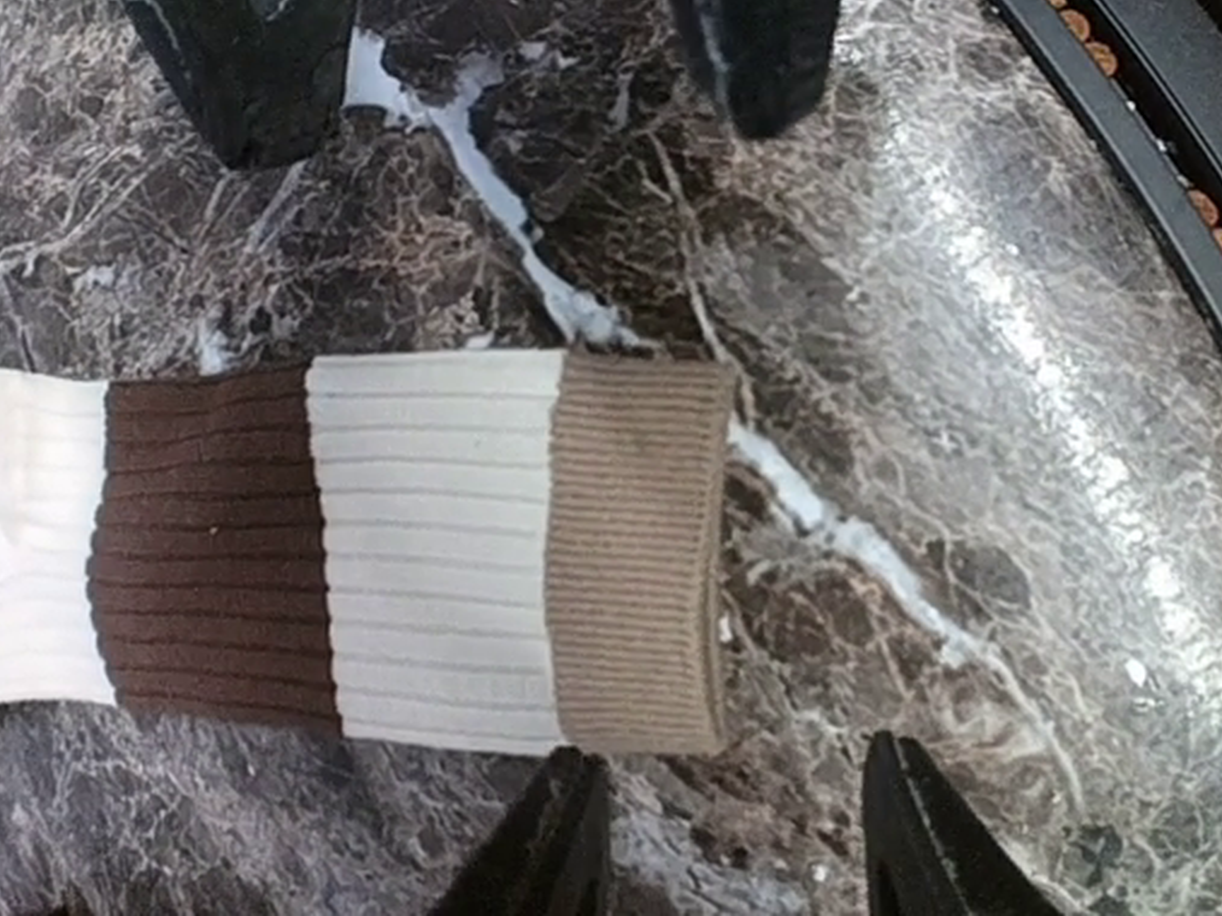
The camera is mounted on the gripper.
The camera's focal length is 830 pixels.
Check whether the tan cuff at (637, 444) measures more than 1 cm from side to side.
Yes.
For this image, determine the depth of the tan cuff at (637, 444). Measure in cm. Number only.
14
